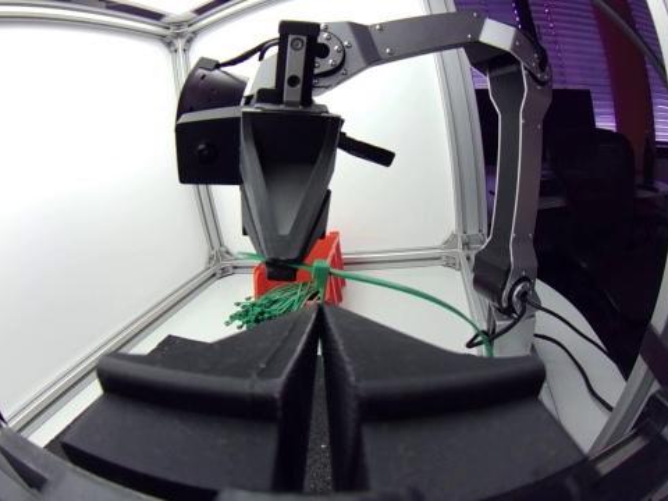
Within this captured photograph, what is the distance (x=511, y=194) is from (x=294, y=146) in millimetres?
292

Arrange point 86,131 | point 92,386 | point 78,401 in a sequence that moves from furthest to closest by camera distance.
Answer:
point 86,131 → point 92,386 → point 78,401

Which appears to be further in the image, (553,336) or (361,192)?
(361,192)

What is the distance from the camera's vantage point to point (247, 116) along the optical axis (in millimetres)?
139

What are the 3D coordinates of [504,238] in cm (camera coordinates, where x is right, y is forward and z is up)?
(20.7, 34.5, 1.1)

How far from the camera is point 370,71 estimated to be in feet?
2.175

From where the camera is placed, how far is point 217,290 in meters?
0.832

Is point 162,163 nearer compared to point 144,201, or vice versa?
point 144,201

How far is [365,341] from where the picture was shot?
6.5 cm

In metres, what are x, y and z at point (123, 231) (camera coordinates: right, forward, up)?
(-0.494, 0.622, 0.036)

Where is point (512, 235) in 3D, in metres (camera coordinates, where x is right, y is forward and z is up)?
(0.213, 0.333, 0.014)

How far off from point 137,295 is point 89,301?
0.464ft

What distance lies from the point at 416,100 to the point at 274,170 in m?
0.653

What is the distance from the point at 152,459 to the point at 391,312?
598 mm

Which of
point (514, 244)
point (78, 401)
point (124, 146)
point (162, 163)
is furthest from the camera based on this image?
point (162, 163)

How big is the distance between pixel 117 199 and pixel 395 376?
77.1 centimetres

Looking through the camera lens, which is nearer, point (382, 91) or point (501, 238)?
point (501, 238)

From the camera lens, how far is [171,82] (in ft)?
2.453

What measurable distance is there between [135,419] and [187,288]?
835 millimetres

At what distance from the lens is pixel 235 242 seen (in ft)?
3.070

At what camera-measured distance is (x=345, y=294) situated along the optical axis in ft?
2.322

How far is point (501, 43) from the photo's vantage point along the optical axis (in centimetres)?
26.1

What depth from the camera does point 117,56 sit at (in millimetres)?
540
